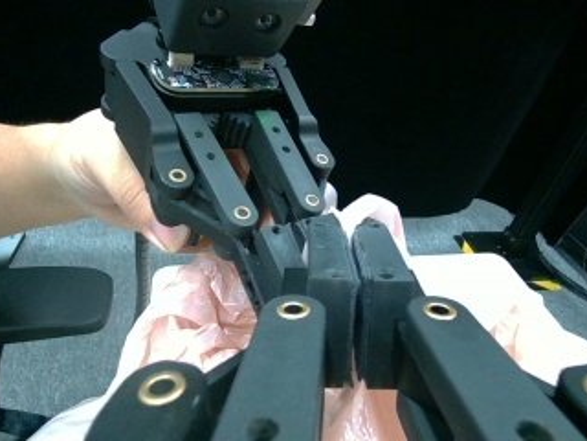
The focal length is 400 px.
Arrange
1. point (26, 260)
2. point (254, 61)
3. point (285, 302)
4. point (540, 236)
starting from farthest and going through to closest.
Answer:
1. point (540, 236)
2. point (26, 260)
3. point (254, 61)
4. point (285, 302)

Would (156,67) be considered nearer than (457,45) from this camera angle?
Yes

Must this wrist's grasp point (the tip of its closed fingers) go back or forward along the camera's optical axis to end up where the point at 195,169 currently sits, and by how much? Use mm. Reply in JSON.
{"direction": "forward", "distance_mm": 37}

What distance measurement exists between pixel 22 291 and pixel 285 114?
1.338 ft

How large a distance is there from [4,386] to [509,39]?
1.758 metres

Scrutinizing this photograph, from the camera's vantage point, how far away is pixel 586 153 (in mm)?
1402

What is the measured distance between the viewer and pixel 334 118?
50.62 inches

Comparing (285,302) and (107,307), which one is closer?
(285,302)

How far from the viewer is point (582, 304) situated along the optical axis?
155.7 cm

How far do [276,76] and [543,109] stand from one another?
1.656 metres

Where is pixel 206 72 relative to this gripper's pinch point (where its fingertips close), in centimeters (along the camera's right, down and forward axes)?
(-4.9, -6.7, 5.3)

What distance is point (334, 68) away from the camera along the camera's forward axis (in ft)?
3.860

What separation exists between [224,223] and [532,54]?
1532mm

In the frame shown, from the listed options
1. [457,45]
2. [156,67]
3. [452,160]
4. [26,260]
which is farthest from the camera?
[452,160]

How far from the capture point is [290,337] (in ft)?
0.215

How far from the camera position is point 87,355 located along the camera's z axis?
112.7cm

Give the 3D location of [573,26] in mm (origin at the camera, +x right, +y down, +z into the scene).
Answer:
(922, -638, 1265)

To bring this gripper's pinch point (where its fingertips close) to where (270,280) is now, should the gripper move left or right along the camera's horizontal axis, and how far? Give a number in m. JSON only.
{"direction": "left", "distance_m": 0.021}

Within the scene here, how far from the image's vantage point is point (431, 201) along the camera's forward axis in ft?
5.393

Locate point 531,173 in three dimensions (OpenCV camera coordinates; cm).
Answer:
(97.2, -19.2, 158.5)

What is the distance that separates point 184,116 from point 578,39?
64.73 inches

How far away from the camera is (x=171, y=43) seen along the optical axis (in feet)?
0.503

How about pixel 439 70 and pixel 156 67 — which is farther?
pixel 439 70

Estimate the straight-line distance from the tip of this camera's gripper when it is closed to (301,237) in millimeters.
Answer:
31

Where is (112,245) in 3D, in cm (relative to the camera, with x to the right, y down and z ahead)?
(-64.9, 8.9, 145.8)

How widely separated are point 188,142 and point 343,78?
1.145 meters

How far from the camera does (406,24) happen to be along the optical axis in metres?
1.138
